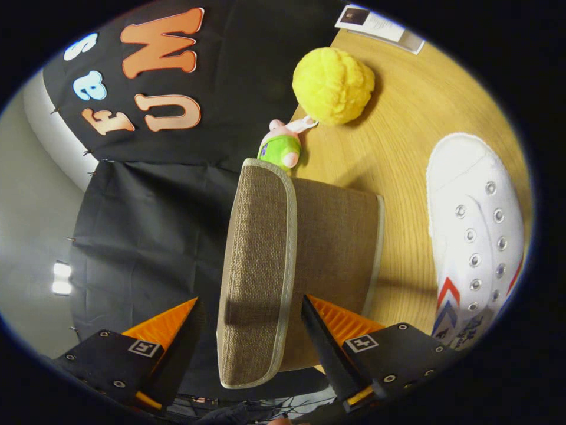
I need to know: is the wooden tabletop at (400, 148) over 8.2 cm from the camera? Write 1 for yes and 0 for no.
1
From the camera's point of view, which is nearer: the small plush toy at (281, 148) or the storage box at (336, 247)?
the storage box
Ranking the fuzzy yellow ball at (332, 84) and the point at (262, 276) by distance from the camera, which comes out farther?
the fuzzy yellow ball at (332, 84)
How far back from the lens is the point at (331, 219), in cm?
19.9 cm
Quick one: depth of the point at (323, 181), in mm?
422 mm
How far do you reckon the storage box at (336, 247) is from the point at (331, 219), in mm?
34 mm
